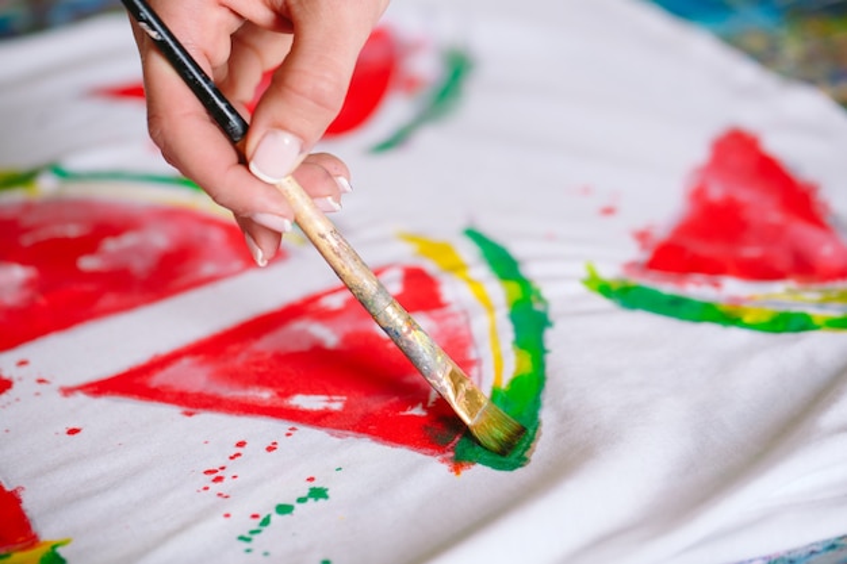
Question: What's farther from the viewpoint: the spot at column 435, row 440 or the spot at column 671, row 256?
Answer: Ranking the spot at column 435, row 440 and the spot at column 671, row 256 by depth, the farther comes out as the spot at column 671, row 256.

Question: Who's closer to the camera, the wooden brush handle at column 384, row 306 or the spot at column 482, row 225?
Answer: Looking at the wooden brush handle at column 384, row 306 and the spot at column 482, row 225, the camera sits closer to the wooden brush handle at column 384, row 306.

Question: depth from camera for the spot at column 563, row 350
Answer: Along the camera's viewing axis, the spot at column 563, row 350 is 19.7 inches out.

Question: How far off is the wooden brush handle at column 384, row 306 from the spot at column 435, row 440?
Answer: Taking depth into account, the spot at column 435, row 440 and the wooden brush handle at column 384, row 306 are 1.8 inches apart.

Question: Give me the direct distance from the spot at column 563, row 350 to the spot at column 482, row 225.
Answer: The distance of the spot at column 563, row 350 from the spot at column 482, row 225 is about 4.0 inches.

